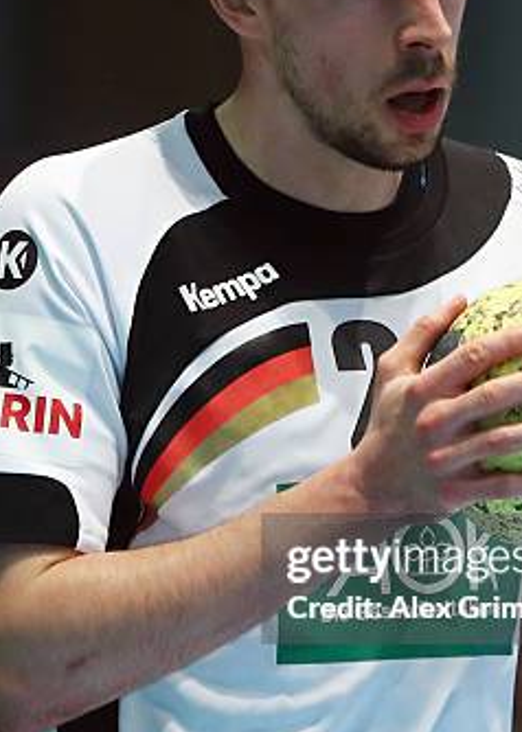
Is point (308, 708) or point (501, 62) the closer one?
point (308, 708)

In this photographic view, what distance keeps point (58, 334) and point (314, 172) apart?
1.81 feet

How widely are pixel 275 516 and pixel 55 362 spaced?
51 centimetres

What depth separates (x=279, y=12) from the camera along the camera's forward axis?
601 centimetres

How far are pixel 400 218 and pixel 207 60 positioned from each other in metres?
8.77

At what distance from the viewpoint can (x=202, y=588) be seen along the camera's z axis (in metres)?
5.27

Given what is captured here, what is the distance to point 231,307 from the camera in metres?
5.85

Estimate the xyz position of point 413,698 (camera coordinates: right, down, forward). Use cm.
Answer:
(17, 37, 572)

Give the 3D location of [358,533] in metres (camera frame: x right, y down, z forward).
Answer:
(0.10, 0.17, 5.22)

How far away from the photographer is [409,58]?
578 centimetres

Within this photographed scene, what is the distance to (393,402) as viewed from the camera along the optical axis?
16.4 feet

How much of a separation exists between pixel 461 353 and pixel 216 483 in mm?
801

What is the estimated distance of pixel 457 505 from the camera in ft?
16.6

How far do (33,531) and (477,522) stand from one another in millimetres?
477

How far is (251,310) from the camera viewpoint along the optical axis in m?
5.87

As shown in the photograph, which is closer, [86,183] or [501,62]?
[86,183]

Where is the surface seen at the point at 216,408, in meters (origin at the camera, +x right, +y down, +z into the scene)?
(-0.05, 0.05, 5.74)

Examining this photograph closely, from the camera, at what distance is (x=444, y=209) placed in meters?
6.22

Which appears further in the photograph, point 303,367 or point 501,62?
point 501,62

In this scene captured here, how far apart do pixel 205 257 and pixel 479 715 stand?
61 centimetres

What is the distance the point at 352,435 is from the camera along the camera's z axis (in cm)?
580
